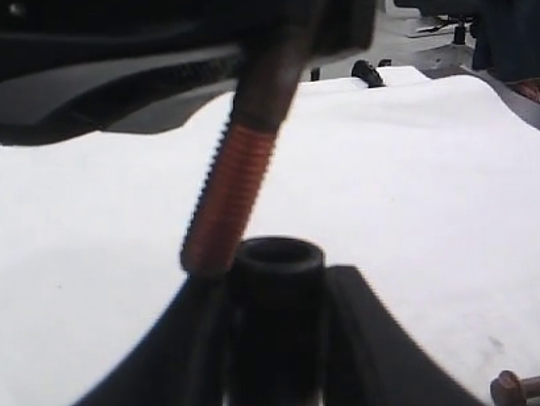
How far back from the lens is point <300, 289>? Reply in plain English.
Close to 0.108 m.

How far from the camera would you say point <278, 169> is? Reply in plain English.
I'd estimate 0.571 m.

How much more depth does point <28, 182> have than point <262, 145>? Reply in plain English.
By about 0.443 m.

